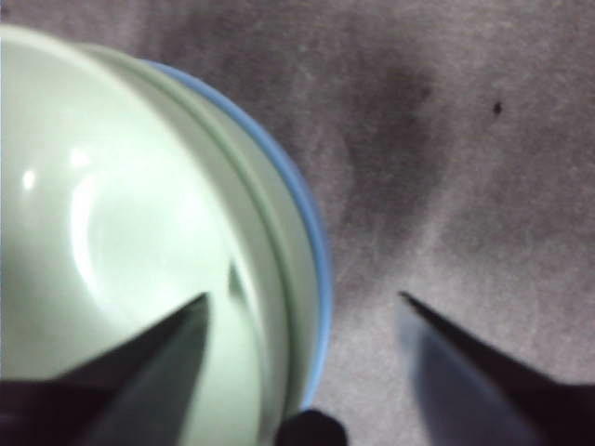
Q: Is the spot at (332, 338) farther from the camera than the spot at (219, 113), or is it the other way around?
A: the spot at (332, 338)
Q: Out of the spot at (87, 53) and the spot at (562, 426), which one is the farther away?
A: the spot at (87, 53)
Q: Estimate depth: the spot at (543, 214). (Unit: cm)
A: 14.4 cm
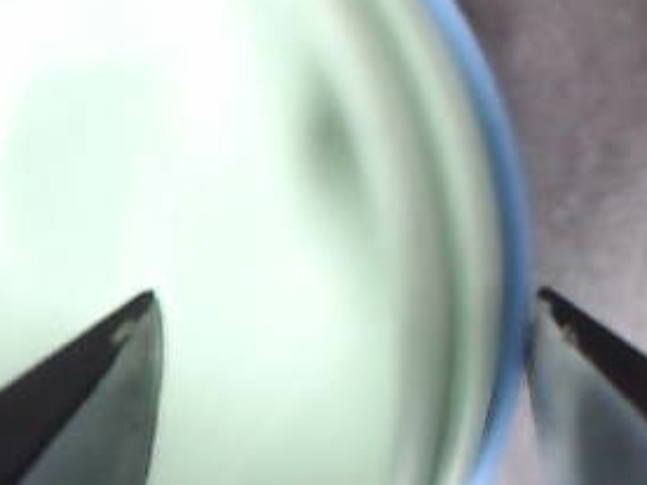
Q: Is the spot at (348, 296) farther from the camera than the spot at (19, 296), or is it the other way around?
A: the spot at (19, 296)
Q: Out of the spot at (120, 453) and the spot at (542, 111), which one is the farther away?
A: the spot at (542, 111)
Q: Estimate depth: the spot at (266, 190). (Unit: cm)
A: 19.3 cm
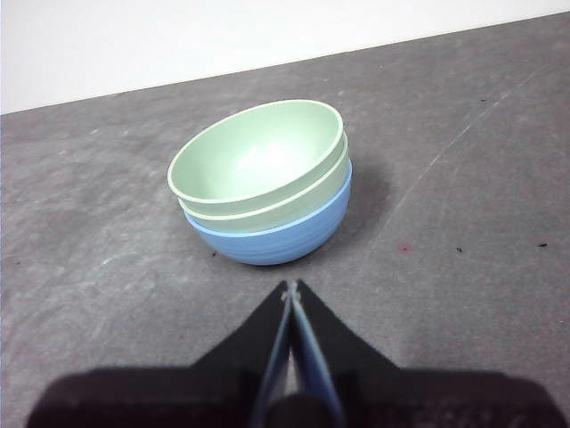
Q: Is the spot at (445, 44) farther from the camera than the spot at (160, 45), or is it the other way around?
A: the spot at (160, 45)
Q: Out of the spot at (508, 351) and the spot at (297, 119), which one is the farther away?
A: the spot at (297, 119)
Q: Estimate depth: the spot at (380, 326). (Unit: cm)
A: 25.2 cm
